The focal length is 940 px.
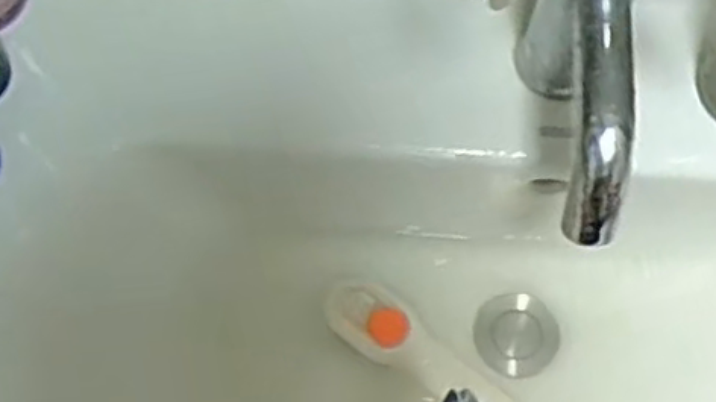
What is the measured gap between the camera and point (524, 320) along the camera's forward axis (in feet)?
2.077

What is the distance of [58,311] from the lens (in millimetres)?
519

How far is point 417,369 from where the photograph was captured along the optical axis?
0.602 meters

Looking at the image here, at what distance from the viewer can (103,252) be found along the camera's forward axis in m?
0.550

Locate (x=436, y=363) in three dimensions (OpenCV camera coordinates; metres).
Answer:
(0.051, 0.106, 0.609)

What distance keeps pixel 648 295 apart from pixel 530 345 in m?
0.087

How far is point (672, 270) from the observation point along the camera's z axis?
0.640 metres

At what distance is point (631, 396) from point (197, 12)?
1.234 ft

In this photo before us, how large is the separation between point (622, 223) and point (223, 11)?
0.992 ft

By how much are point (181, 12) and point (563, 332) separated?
1.079 feet

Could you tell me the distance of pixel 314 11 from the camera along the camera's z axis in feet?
1.945

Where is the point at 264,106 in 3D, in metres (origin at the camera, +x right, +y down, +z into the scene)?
(-0.060, -0.060, 0.609)

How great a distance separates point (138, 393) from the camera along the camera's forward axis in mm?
554

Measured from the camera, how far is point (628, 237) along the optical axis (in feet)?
2.118

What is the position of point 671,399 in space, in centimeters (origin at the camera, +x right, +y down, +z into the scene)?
(20.8, 13.2, 62.0)

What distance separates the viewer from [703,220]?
637mm
